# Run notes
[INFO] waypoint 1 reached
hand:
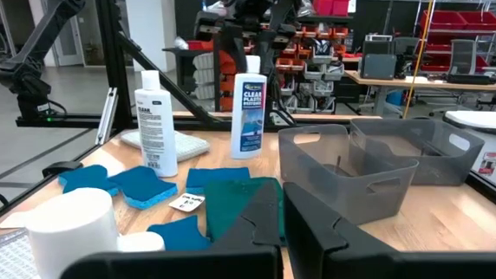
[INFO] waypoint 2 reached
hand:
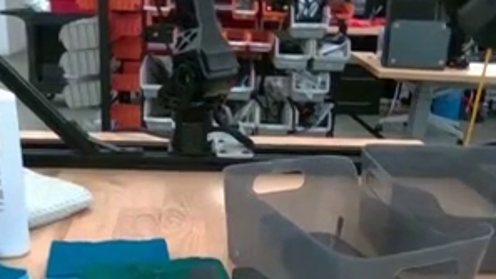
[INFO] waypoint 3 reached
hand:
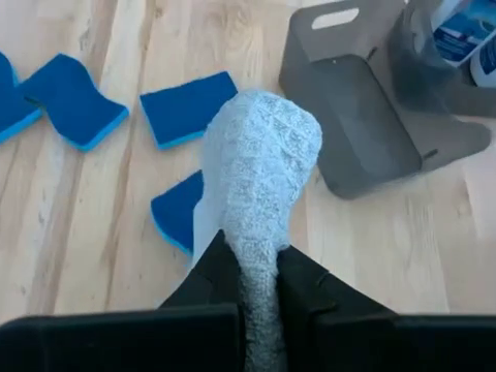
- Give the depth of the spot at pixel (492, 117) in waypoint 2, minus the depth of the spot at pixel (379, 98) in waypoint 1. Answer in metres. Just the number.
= 1.45
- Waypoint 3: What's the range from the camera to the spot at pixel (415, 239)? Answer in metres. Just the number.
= 0.36
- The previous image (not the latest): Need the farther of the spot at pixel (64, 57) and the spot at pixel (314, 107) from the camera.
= spot at pixel (64, 57)
